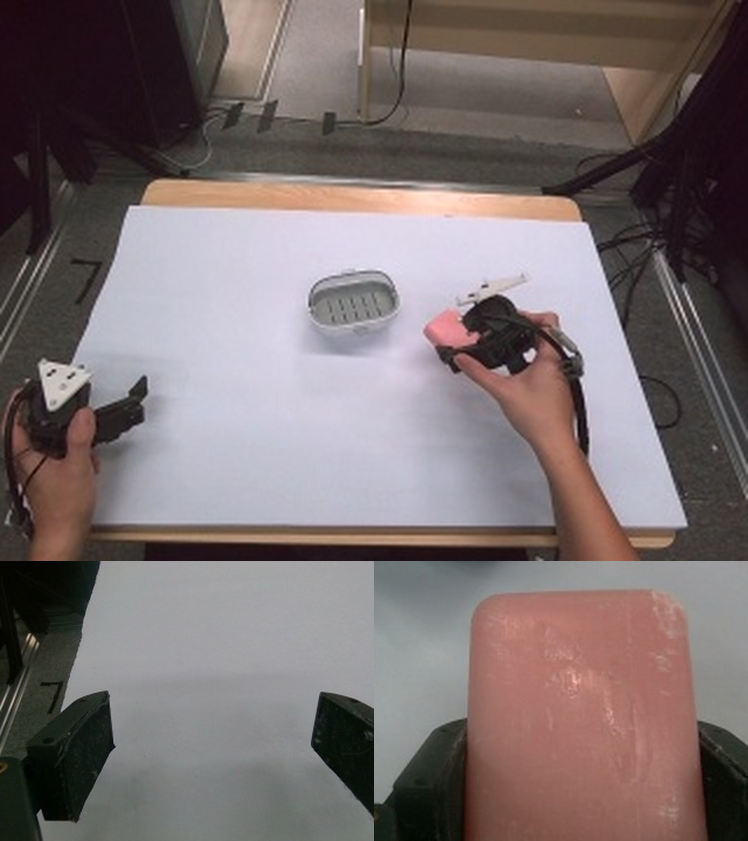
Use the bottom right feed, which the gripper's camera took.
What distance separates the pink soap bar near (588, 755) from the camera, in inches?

3.0 inches

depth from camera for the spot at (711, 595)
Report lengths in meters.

0.176 meters

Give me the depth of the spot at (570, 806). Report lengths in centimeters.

7.3 centimeters

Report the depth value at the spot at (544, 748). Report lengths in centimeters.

7.6 centimeters

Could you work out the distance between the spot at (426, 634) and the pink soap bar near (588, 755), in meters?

0.120 meters

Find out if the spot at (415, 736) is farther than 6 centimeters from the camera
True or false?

True

